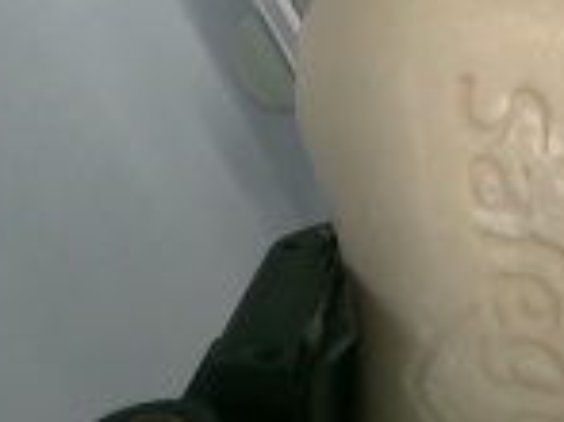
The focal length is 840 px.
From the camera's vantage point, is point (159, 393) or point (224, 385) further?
point (159, 393)

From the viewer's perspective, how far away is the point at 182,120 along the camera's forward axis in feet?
0.65

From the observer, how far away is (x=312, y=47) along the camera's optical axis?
8.7 centimetres

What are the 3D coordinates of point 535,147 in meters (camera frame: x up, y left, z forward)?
(0.006, -0.023, 0.075)

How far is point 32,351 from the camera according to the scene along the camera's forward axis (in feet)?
0.64

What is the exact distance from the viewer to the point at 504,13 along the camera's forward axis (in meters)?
0.08

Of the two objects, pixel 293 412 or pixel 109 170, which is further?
pixel 109 170

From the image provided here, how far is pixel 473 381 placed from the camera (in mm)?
77

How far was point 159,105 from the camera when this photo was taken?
0.20 metres

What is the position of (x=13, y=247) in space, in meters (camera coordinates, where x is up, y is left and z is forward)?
(-0.008, 0.057, 0.197)

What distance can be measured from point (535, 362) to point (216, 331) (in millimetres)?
122

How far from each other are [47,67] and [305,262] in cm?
12.7

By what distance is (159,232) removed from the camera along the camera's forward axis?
0.638ft

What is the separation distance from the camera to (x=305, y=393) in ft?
0.24

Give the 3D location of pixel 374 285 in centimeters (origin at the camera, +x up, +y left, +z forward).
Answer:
(-0.7, -0.9, 8.3)

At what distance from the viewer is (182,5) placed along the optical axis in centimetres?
20.1

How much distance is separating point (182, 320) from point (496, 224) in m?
0.12

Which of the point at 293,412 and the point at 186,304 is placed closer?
the point at 293,412

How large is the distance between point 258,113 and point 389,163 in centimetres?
11.9

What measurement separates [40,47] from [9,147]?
23 millimetres
